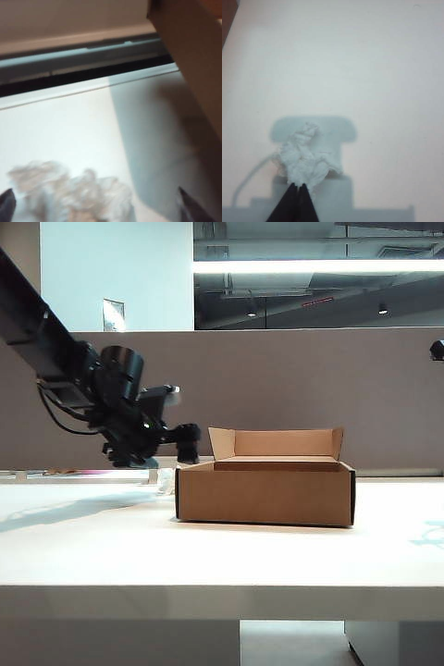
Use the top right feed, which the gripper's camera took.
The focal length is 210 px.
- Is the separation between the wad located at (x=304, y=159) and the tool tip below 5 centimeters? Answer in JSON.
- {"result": false}
